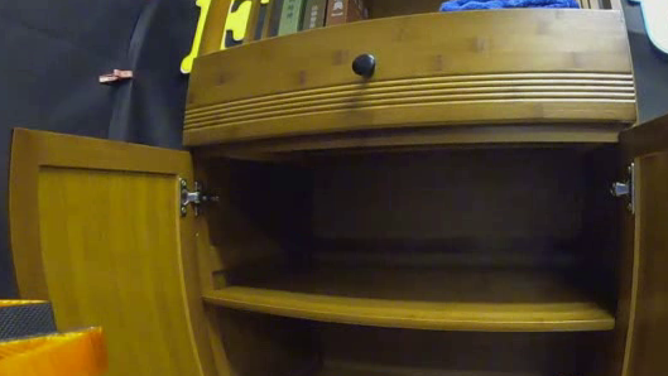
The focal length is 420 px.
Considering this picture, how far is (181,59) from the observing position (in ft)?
3.505

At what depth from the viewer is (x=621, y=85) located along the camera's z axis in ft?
1.053

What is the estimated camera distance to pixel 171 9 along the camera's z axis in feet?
3.552

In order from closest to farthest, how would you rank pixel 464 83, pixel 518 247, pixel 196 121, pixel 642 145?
pixel 642 145 → pixel 464 83 → pixel 196 121 → pixel 518 247

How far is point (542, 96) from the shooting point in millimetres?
354

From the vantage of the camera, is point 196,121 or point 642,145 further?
point 196,121

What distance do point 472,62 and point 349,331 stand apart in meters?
0.679

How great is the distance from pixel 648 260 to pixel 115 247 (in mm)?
546

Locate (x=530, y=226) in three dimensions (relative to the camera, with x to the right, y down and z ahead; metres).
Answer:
(0.371, 0.083, 0.700)

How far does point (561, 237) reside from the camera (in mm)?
676

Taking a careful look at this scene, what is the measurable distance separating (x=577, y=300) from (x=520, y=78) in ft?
1.055

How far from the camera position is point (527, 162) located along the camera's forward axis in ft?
2.328

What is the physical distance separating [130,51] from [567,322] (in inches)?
52.25

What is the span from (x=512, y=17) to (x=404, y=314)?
0.402m

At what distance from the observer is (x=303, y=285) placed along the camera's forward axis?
0.615 metres

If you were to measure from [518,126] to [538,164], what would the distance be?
38.5cm

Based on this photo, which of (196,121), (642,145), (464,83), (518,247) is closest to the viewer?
(642,145)

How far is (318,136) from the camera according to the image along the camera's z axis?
1.493 ft

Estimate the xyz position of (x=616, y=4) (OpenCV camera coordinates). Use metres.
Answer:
(0.304, -0.256, 0.341)

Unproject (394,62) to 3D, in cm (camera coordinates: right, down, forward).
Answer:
(5.9, -15.4, 41.7)

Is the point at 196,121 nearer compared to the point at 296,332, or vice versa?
the point at 196,121

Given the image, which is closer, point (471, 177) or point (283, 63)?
point (283, 63)

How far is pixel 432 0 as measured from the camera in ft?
2.649
